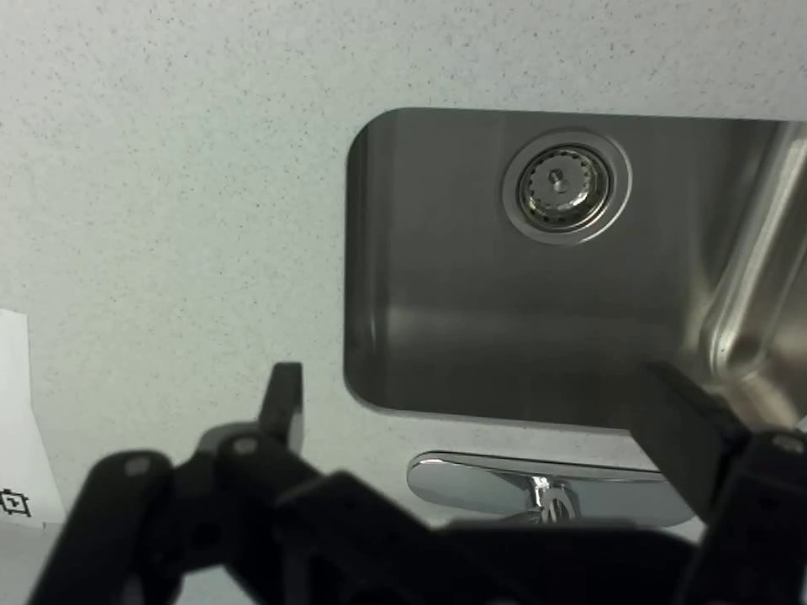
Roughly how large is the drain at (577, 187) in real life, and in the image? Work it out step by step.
Real size ≈ 11.7 cm
Opposite edges: (503, 187), (630, 187)
Apparent size = 630 − 503 = 127 px
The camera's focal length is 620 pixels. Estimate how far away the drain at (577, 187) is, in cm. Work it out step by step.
Distance from the camera = focal length × real size / apparent size = 620 × 11.7 / 127 = 57.1 cm
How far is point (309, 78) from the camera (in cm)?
40.7
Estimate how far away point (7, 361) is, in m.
0.56
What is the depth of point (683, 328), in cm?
63.1
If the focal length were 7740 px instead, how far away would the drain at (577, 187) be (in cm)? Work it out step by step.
Distance from the camera = focal length × real size / apparent size = 7740 × 11.7 / 127 = 713.1 cm
